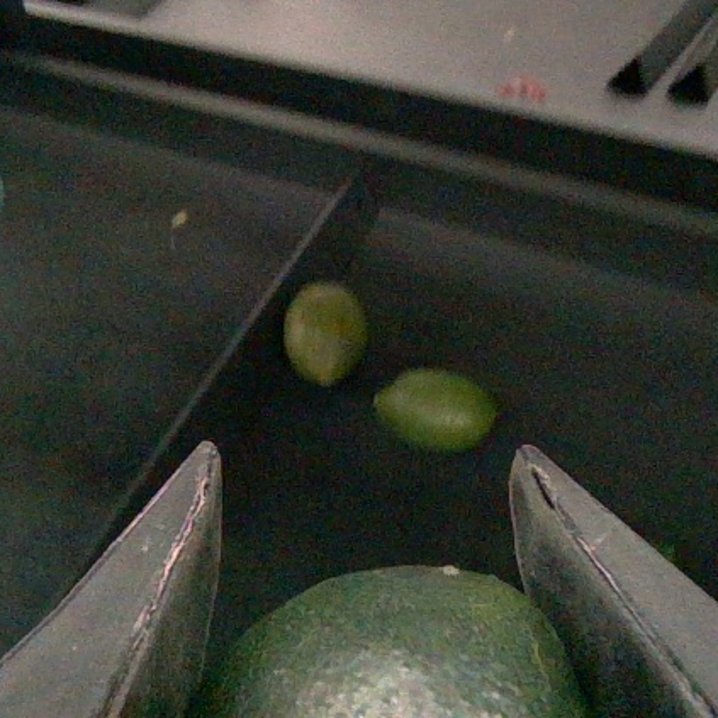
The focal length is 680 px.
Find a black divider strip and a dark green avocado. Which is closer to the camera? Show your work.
Black divider strip: pixel (328, 243), depth: about 61.7 cm
Dark green avocado: pixel (399, 652), depth: about 7.0 cm
Depths: 7.0 < 61.7
Closer: dark green avocado
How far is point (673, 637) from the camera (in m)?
0.064
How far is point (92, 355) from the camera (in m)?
0.573
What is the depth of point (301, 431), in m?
0.515
